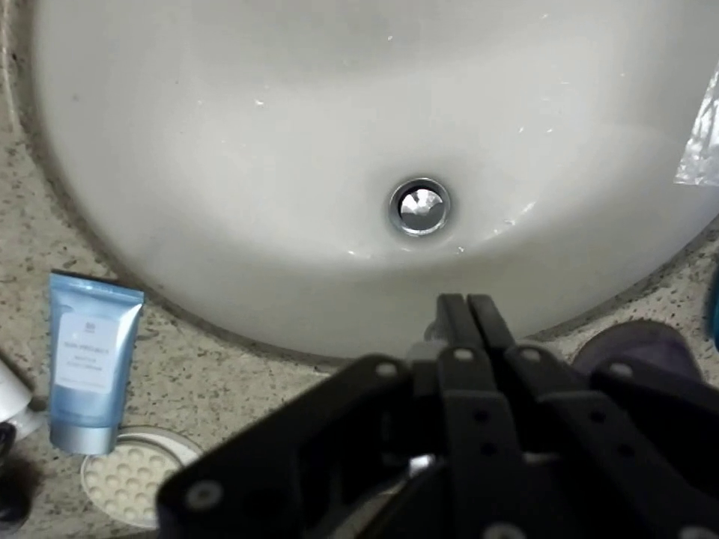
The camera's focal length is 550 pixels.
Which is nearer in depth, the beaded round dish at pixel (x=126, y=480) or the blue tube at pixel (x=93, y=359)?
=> the blue tube
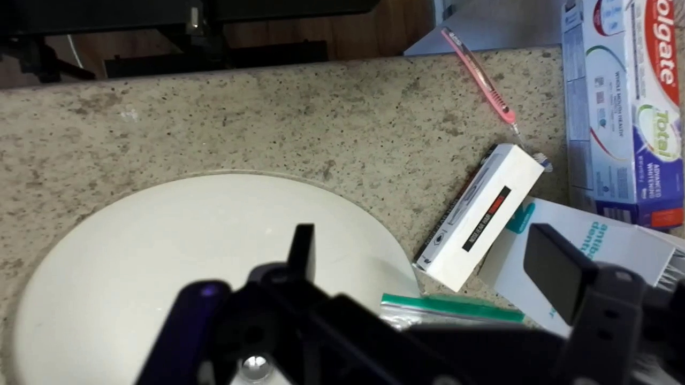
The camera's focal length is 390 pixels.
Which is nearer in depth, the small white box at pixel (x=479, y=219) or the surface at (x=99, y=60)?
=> the small white box at pixel (x=479, y=219)
